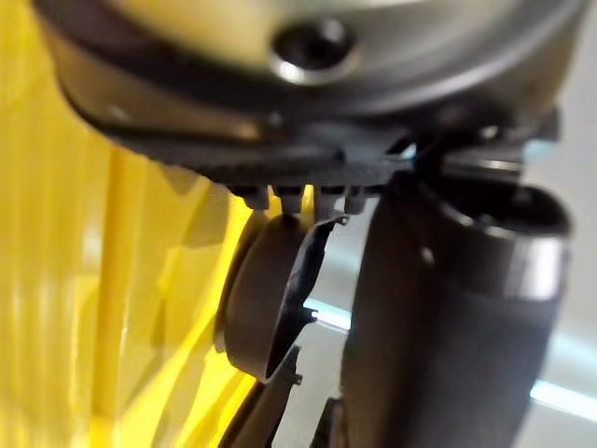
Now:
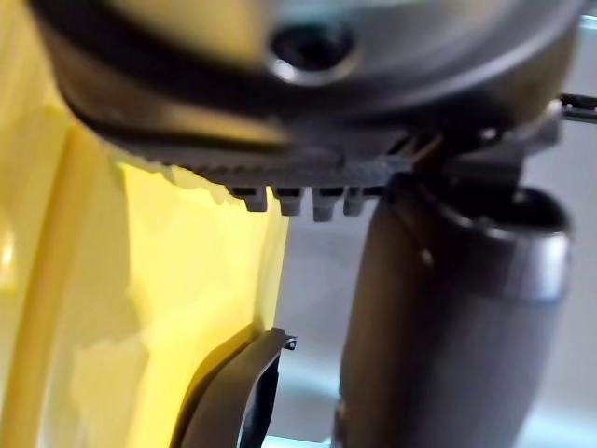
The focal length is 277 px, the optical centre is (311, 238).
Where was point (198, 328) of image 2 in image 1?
hidden
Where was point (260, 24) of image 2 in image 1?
moved
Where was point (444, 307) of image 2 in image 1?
on the gripper
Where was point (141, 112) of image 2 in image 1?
on the gripper
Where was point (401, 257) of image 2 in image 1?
on the gripper
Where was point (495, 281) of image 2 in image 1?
on the gripper
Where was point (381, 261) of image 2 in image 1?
on the gripper
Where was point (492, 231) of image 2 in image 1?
on the gripper
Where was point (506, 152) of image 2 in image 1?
on the gripper
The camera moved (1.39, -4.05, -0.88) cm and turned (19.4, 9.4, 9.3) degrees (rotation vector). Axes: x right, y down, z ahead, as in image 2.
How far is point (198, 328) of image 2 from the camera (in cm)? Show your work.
Match in image 1: hidden, so can't triangulate
Depth by eye: about 18.2 cm
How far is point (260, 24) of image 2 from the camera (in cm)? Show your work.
Match in image 1: it moved, so can't triangulate
Depth by eye: about 4.0 cm
